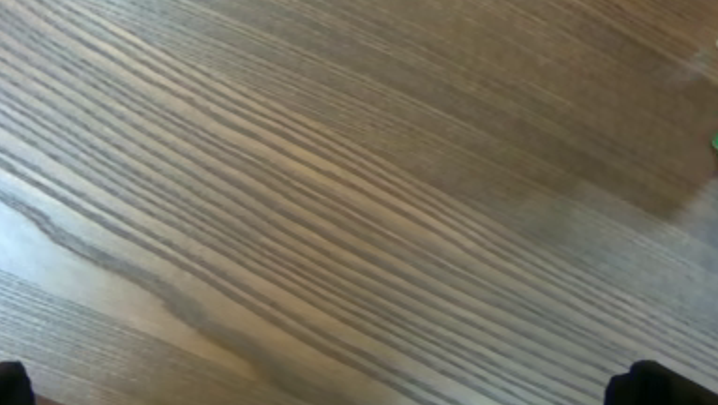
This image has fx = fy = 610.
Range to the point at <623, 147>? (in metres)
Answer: 0.341 m
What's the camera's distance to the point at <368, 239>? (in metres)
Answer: 0.342 m
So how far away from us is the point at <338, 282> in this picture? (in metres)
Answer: 0.347 m
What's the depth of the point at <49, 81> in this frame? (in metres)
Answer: 0.307 m
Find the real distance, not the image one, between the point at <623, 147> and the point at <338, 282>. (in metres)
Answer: 0.175 m
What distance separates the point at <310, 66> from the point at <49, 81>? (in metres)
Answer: 0.136 m
